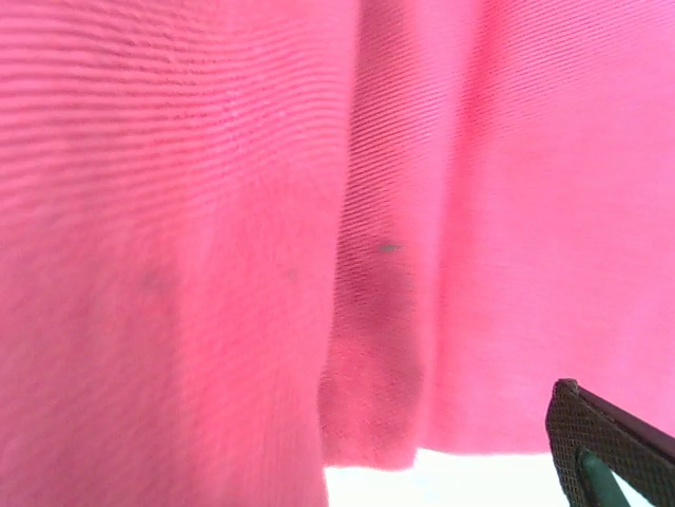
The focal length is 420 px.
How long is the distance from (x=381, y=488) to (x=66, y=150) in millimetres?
162

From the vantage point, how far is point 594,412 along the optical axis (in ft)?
0.25

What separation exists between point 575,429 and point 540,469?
0.12 metres

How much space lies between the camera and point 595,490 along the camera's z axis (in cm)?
7.9

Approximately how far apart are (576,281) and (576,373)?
1.51 inches

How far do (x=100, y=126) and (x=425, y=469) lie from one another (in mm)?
166

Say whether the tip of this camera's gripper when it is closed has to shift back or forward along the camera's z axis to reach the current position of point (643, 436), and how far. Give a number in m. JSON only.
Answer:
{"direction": "back", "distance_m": 0.029}

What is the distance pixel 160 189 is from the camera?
0.07 meters

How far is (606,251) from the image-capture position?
15.3cm

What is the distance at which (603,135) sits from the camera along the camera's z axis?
0.14m

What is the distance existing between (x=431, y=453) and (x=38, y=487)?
0.14m

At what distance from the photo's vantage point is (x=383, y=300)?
0.458ft

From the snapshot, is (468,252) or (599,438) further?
(468,252)

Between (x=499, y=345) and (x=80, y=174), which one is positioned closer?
(x=80, y=174)

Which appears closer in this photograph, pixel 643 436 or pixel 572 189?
pixel 643 436

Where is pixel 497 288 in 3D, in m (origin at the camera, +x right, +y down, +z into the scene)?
(0.056, 0.012, 0.149)

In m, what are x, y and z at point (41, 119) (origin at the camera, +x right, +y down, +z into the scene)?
(-0.044, -0.020, 0.061)

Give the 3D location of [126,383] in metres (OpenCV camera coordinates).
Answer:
(-0.037, 0.022, 0.070)

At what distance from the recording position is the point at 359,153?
0.415ft

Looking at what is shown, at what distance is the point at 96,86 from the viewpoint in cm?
6.5

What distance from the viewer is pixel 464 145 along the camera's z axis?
13.7 cm

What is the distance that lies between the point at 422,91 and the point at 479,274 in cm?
6.5

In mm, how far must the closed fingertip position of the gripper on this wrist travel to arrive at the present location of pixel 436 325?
63

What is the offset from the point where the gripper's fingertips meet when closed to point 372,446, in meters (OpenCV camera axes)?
(0.009, 0.033, 0.052)

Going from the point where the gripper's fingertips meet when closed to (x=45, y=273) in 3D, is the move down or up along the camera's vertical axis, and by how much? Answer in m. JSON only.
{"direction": "up", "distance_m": 0.032}
